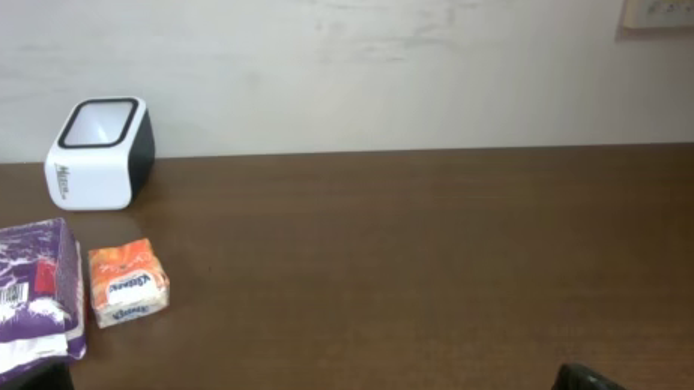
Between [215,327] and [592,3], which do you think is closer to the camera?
[215,327]

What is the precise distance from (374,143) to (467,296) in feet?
0.983

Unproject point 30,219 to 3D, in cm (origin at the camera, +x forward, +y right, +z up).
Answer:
(49.1, -33.6, -2.6)

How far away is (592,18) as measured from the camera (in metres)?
0.574

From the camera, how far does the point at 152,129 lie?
0.584 metres

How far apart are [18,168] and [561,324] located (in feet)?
2.129

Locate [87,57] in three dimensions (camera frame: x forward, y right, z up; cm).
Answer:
(57.2, -31.5, 16.7)

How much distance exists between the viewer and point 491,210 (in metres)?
0.497

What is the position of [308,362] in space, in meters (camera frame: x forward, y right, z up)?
(0.319, -0.026, -0.111)

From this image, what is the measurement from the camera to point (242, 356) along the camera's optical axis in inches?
12.70

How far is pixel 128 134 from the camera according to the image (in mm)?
510

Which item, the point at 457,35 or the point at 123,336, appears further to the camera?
the point at 457,35

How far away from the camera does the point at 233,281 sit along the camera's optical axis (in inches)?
15.64

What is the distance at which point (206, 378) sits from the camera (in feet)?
1.002

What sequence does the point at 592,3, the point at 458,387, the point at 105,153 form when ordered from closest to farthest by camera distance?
the point at 458,387 → the point at 105,153 → the point at 592,3

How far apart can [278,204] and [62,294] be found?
0.243m

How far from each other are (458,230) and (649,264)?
15.4 centimetres

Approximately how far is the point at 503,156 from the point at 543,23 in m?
0.157

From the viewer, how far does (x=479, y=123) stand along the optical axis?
24.77 inches

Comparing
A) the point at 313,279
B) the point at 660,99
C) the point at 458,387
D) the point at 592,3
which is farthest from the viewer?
the point at 660,99

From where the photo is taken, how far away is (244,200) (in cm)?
52.3

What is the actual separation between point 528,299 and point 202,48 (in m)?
0.446

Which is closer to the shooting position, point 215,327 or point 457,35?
point 215,327
